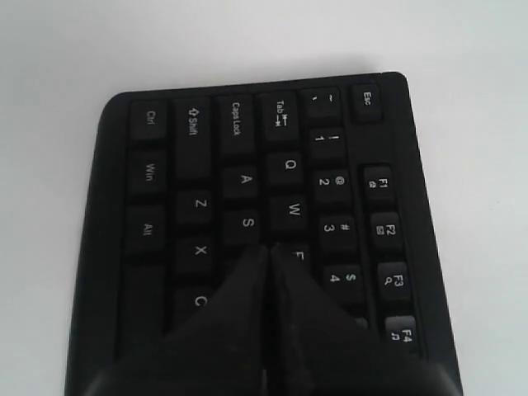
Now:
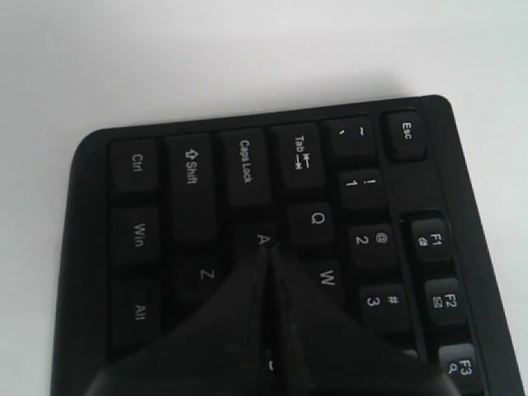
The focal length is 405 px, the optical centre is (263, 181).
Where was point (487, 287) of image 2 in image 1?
[422, 222]
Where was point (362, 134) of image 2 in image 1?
[331, 100]
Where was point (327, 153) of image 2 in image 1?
[301, 115]
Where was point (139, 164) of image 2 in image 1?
[152, 119]
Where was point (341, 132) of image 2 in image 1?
[314, 98]
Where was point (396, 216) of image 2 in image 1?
[353, 165]
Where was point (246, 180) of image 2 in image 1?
[235, 133]
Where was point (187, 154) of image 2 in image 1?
[190, 112]
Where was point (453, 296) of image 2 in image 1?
[393, 227]
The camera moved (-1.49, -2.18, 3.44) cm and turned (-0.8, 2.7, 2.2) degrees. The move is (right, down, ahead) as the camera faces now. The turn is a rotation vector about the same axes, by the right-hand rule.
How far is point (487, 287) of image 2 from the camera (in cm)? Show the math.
Match in image 1: (422, 222)
Lens distortion: small
With the camera's turn undone = (422, 222) rotated by (0.8, -2.7, -2.2) degrees = (401, 210)
Parallax in x = 401 - 487 = -86 px
Pixels from centre = 401 - 263 = 138 px
Depth = (focal length * move right - pixels from centre * move ahead) / parallax = (405 * (-1.49) - 138 * 3.44) / (-86) = (-603.45 - 474.72) / (-86) = -1078.17 / (-86) = 12.5 cm
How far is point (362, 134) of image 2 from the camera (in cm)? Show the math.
Match in image 1: (331, 100)
Lens distortion: small
With the camera's turn undone = (331, 100) rotated by (0.8, -2.7, -2.2) degrees = (308, 92)
Parallax in x = 308 - 362 = -54 px
Pixels from centre = 308 - 263 = 45 px
Depth = (focal length * move right - pixels from centre * move ahead) / parallax = (405 * (-1.49) - 45 * 3.44) / (-54) = (-603.45 - 154.8) / (-54) = -758.25 / (-54) = 14.0 cm
